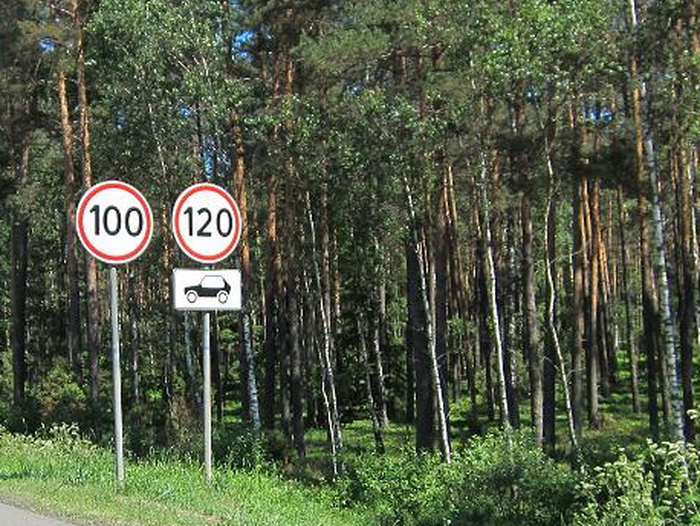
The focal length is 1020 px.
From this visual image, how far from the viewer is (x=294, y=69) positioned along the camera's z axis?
26.9 meters

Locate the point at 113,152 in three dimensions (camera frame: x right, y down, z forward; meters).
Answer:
(-6.68, -3.15, 28.44)

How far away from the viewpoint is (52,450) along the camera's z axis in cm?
1698

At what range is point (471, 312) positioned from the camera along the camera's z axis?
42557 millimetres

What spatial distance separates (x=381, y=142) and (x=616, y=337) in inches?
1105

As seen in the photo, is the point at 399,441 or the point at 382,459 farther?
the point at 399,441

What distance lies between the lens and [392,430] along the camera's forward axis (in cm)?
3765

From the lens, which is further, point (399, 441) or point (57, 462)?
point (399, 441)

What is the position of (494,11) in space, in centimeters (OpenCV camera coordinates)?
(274, -486, 2060)

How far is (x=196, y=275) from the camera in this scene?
1120 cm

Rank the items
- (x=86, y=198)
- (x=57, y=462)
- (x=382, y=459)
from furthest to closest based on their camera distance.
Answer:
(x=382, y=459)
(x=57, y=462)
(x=86, y=198)

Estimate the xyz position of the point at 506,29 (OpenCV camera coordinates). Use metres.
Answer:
(2.85, -4.32, 19.79)

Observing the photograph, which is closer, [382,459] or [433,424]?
[382,459]

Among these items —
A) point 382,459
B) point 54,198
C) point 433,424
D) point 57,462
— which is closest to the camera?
point 57,462

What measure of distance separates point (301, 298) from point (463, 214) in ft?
21.7

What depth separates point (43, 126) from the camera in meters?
33.1

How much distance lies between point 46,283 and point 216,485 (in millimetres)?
45053

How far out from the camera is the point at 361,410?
43.4m

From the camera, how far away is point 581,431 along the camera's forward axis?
31395 millimetres

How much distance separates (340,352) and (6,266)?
61.1ft

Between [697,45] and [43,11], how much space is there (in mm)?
17541

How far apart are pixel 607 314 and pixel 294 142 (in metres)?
25.1
